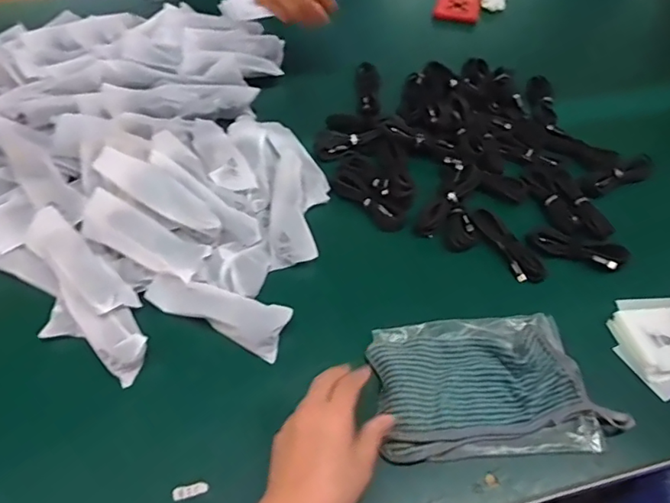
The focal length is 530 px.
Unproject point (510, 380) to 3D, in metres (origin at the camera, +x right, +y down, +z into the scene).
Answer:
(0.177, 0.129, 0.527)

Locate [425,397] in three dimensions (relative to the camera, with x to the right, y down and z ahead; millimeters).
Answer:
(88, 142, 513)

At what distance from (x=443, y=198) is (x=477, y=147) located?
0.107m

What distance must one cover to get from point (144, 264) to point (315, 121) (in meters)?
0.431

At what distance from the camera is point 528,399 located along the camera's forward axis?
1.690ft

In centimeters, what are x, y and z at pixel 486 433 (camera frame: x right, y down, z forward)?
(14.3, 17.2, 49.7)

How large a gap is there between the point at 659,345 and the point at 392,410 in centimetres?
29.9

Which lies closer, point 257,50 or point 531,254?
point 531,254

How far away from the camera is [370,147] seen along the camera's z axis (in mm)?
720

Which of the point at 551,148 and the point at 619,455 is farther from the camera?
the point at 551,148

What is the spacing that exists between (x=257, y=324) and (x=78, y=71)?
0.478 m

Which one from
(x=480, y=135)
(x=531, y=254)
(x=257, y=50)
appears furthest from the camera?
(x=257, y=50)

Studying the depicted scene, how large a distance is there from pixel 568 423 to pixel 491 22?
30.96 inches

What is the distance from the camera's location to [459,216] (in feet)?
2.130

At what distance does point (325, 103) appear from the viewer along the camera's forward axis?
2.906ft

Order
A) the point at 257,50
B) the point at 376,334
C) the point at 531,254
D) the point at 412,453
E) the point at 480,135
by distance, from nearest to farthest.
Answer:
the point at 412,453 < the point at 376,334 < the point at 531,254 < the point at 480,135 < the point at 257,50

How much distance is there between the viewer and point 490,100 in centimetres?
77.4

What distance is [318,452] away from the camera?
38.2 centimetres

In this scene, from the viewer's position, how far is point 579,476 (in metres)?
0.482

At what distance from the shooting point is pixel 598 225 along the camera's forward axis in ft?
2.067

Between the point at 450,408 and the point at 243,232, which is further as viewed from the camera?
the point at 243,232

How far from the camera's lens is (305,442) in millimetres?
390

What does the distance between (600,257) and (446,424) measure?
28.4 centimetres
